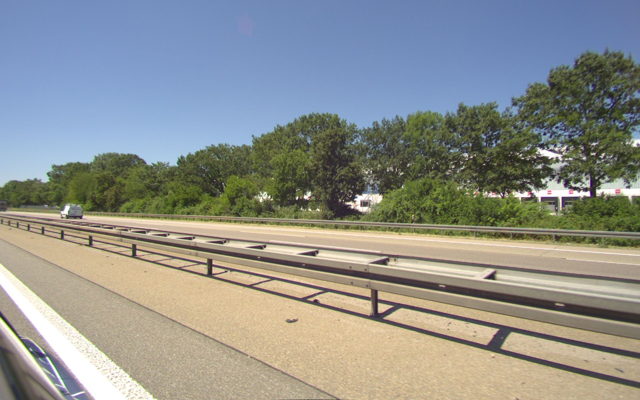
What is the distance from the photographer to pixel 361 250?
12.3 m

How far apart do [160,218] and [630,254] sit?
4952 centimetres

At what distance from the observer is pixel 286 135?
2001 inches

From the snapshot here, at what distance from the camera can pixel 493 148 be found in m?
33.2

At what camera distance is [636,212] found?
18.2 m

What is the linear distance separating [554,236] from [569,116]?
14.5 metres

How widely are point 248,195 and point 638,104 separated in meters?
40.1

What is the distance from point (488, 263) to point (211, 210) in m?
39.2

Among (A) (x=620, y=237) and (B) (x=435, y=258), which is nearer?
(B) (x=435, y=258)

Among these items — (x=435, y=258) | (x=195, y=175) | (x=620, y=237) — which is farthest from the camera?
(x=195, y=175)

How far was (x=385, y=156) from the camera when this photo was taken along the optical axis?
4110 cm

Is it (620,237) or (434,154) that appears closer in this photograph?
(620,237)

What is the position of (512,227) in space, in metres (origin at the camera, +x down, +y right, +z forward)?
(1.60, 11.34, 19.08)

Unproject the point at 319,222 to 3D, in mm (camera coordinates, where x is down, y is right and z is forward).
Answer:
(1934, 399, 28305)

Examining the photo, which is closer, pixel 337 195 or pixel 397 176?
pixel 337 195

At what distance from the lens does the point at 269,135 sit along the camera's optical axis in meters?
55.4

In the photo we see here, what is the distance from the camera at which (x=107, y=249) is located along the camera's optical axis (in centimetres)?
1130

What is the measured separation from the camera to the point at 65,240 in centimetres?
1448

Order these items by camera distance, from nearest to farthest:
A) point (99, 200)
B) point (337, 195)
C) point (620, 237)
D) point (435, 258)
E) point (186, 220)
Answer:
point (435, 258) → point (620, 237) → point (337, 195) → point (186, 220) → point (99, 200)

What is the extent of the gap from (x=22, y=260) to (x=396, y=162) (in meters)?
35.6

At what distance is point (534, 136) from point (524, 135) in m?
1.18

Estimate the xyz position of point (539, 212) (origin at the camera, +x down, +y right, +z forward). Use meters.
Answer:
(0.88, 14.50, 21.52)

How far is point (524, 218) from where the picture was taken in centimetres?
2080
